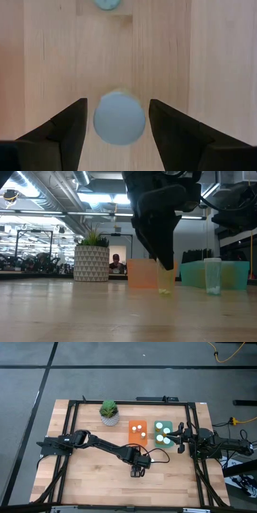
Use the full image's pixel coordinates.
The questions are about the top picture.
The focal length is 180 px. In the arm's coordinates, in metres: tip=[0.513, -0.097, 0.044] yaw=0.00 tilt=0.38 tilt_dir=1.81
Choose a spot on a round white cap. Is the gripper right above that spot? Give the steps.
Round white cap: pixel (119, 117)
Where the gripper would land: (119, 108)
Error right in the image ≈ 0.000 m
Error up in the image ≈ -0.002 m
Image right, in the arm's axes = (cos(yaw), sin(yaw)) = (cos(0.00), sin(0.00)) = (1.000, 0.000)
Image up, in the arm's axes = (-sin(yaw), cos(yaw)) = (0.000, 1.000)
Move = error right × image right + error up × image up = 0.000 × (1.000, 0.000) + (-0.002) × (0.000, 1.000) = (0.000, -0.002) m
Goal = tip + move = (0.513, -0.097) + (0.000, -0.002) = (0.513, -0.099) m
Distance to move = √(0.000² + (-0.002)²) = 0.002 m
Lined up (within 0.02 m)? 0.002 < 0.02, so yes
